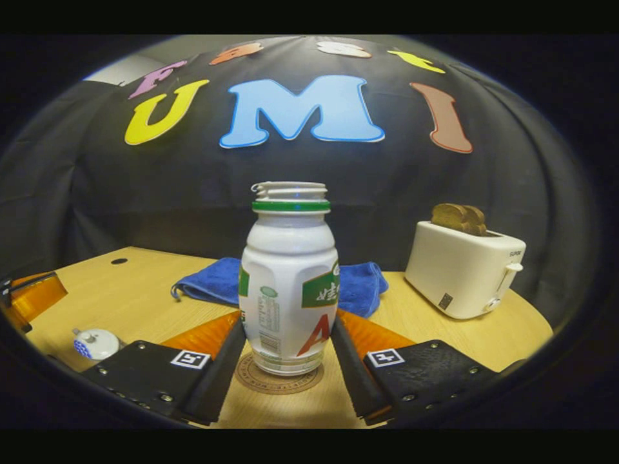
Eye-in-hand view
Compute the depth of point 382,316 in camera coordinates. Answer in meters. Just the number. 0.265
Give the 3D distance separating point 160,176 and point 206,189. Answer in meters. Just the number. 0.188
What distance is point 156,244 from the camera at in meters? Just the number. 0.495
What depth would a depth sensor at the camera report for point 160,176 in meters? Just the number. 0.426
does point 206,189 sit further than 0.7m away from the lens No.
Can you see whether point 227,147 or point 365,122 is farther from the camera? point 227,147
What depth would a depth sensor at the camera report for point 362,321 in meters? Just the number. 0.116
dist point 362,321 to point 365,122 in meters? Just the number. 0.411
